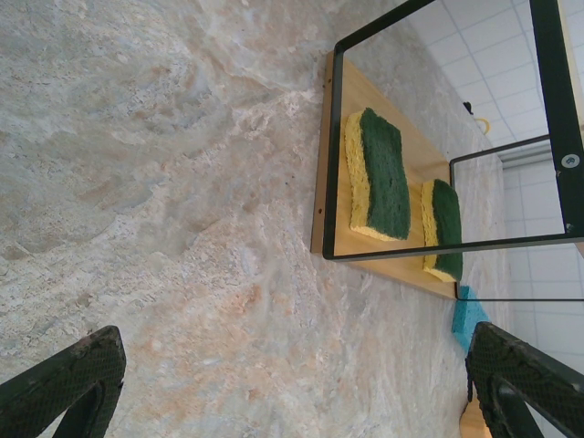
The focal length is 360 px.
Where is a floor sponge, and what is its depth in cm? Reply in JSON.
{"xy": [380, 210], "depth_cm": 30.7}
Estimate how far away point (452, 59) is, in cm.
62.8
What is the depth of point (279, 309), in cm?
25.5
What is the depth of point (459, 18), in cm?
55.1
